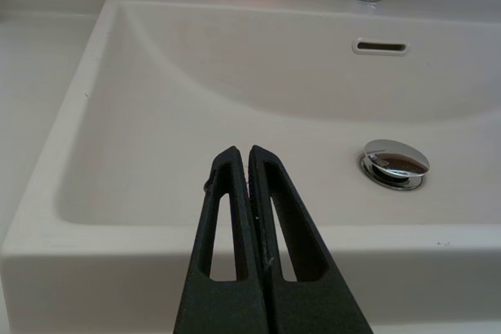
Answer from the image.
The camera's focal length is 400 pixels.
Prompt: How far do you reckon the drain plug located at (393, 163) is from the sink basin located at (212, 73)? Measure in inches. A rough figure will do. Answer in JSON.
Response: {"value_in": 8}

Prompt: How far back from the lens is the sink basin located at (212, 73)? Measure in inches. A rough figure will do. Answer in JSON.
Response: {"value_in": 17}

Prompt: Would you say the drain plug is wider than 1 in? Answer in JSON.
Response: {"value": true}

